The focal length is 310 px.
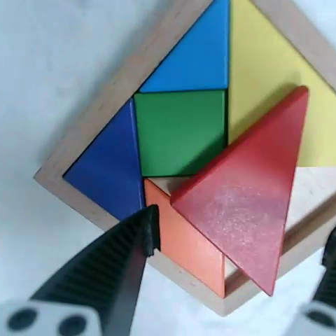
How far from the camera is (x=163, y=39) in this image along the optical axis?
11.5cm

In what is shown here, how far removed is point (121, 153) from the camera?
0.438ft

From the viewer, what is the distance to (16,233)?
0.162 metres

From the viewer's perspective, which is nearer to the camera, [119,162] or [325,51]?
[325,51]

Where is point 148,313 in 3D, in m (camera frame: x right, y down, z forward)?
(-0.011, 0.082, 0.180)

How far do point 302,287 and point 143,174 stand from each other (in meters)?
0.108

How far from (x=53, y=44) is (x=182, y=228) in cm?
9.5

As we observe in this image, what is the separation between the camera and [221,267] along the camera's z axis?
0.155 m

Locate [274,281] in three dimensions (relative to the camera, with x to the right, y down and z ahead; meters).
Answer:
(0.048, 0.051, 0.141)

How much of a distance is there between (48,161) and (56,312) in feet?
0.256

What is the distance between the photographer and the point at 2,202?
0.155m

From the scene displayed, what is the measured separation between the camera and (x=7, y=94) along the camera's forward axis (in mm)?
134

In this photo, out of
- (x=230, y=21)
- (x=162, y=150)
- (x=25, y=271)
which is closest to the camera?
(x=230, y=21)

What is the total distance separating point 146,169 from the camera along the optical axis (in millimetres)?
136

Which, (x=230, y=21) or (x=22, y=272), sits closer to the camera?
(x=230, y=21)

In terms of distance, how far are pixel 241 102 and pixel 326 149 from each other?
4.2 cm

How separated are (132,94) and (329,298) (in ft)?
0.311

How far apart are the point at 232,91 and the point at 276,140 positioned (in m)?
0.025

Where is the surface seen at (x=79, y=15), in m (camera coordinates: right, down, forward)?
(-0.033, -0.057, 0.120)

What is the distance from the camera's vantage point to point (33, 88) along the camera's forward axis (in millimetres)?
132

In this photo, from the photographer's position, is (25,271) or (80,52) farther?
(25,271)

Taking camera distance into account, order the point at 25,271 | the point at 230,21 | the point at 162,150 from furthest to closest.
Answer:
the point at 25,271, the point at 162,150, the point at 230,21

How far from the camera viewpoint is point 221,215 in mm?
130
